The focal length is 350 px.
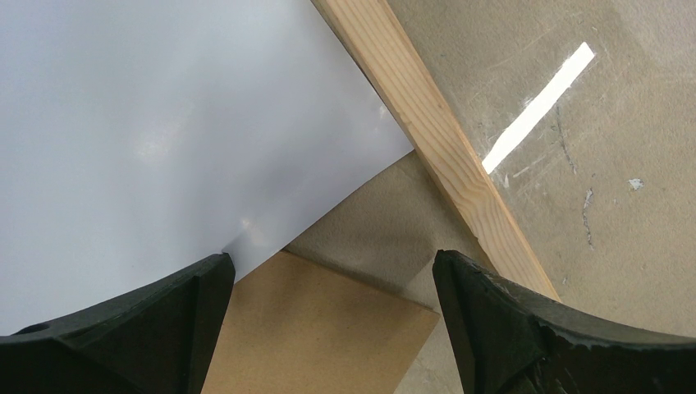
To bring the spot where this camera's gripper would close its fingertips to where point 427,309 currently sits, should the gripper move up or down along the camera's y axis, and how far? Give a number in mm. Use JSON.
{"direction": "down", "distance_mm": 26}

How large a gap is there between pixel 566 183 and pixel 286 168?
121 millimetres

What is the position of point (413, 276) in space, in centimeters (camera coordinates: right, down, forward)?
(2.8, 3.5, 16.2)

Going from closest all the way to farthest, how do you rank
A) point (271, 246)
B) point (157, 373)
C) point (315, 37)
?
point (157, 373), point (315, 37), point (271, 246)

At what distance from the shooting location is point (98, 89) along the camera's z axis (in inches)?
5.19

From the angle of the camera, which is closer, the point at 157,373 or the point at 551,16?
the point at 157,373

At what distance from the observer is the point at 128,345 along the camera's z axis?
0.081 meters

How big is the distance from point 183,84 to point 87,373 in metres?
0.101

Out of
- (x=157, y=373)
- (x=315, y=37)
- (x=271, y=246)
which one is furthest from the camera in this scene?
(x=271, y=246)

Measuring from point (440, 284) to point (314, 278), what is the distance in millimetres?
56

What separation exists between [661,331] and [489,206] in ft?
0.433

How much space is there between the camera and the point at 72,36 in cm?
12.6

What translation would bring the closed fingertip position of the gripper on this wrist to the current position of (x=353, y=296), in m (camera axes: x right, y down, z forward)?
(0.008, 0.019, 0.013)

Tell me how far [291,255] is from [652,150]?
0.538 ft

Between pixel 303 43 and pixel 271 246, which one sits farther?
pixel 271 246

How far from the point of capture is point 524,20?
0.134 meters

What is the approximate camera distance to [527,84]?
141mm

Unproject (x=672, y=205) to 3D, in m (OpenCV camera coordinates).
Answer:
(0.146, 0.002, 0.160)

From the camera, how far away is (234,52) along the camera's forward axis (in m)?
0.130

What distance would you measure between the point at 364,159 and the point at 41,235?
13.9 centimetres

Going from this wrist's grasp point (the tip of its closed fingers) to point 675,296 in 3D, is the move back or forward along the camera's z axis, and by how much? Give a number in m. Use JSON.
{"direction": "forward", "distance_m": 0.026}

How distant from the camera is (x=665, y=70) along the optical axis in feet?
0.467

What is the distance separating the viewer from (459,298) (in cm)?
12.9

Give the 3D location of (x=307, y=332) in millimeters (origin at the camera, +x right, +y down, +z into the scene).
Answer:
(-22, 62, 165)

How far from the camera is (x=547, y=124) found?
146mm

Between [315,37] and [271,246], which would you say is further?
[271,246]

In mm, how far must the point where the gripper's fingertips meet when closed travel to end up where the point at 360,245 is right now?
15
